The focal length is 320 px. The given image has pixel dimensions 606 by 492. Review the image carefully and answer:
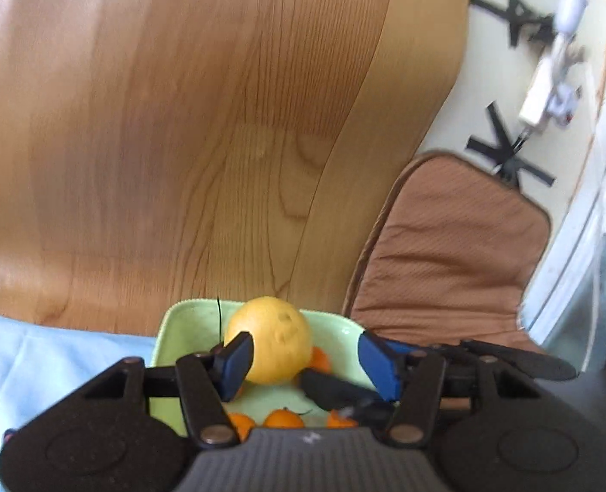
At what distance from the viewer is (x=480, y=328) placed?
1.375ft

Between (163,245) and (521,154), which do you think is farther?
(521,154)

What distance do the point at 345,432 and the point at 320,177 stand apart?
25.8cm

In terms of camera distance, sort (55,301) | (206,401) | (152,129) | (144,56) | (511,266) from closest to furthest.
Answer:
(206,401)
(144,56)
(152,129)
(55,301)
(511,266)

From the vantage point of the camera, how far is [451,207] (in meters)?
0.338

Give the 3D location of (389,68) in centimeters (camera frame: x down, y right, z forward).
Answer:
(-15.3, 7.3, 23.8)

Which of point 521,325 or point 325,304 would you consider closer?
point 325,304

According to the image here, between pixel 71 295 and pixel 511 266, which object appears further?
pixel 511 266

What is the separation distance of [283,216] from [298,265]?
6.2cm

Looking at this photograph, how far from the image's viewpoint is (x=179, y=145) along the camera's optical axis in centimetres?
23.8

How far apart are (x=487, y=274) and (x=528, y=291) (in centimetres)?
22.2

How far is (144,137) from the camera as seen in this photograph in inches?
8.86

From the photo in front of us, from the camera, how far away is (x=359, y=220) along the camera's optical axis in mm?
333

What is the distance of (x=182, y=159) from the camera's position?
0.807ft

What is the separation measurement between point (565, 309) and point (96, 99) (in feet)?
2.454

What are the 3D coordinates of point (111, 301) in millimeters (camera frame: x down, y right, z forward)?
(52, -189, 273)

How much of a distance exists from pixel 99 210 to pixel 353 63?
251 mm

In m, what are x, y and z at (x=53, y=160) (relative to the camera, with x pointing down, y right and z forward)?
(-0.077, -0.214, 0.207)

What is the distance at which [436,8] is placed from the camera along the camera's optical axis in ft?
0.712

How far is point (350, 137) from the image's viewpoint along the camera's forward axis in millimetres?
275

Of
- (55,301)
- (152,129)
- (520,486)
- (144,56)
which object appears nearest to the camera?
(520,486)

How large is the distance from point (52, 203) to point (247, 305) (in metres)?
0.206

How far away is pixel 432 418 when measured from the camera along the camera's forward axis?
0.196ft
